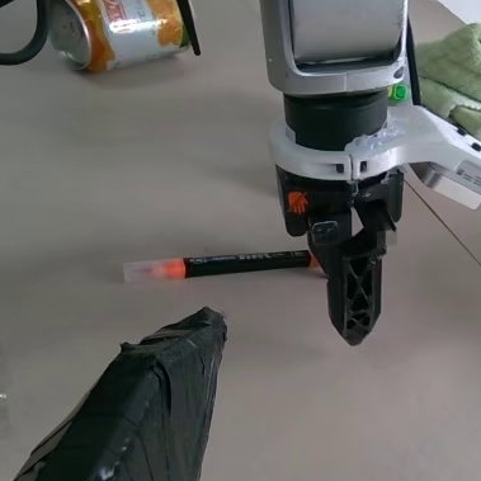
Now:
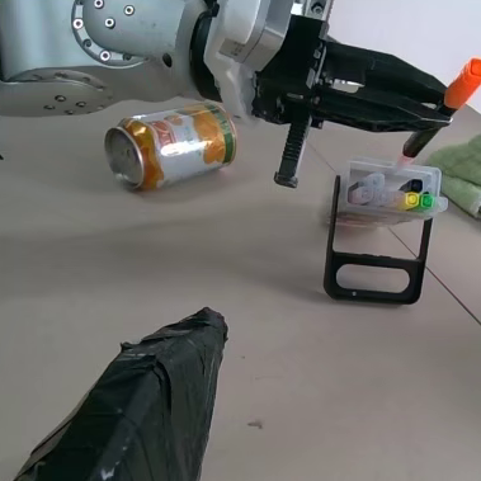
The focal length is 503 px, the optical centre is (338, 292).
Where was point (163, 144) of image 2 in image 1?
[111, 17]
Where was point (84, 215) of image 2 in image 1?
[25, 95]
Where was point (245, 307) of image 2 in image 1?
[209, 201]
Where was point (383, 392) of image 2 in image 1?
hidden
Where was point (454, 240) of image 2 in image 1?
hidden
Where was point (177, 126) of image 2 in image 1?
out of view
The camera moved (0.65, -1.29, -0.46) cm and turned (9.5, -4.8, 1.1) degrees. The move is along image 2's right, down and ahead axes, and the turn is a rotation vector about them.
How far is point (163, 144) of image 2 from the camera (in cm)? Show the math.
In image 1: (111, 17)
Lens distortion: too large to triangulate
Depth by eye ≈ 40.1 cm
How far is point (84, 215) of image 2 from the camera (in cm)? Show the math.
In image 1: (25, 95)
Lens distortion: too large to triangulate
Depth by eye ≈ 36.8 cm
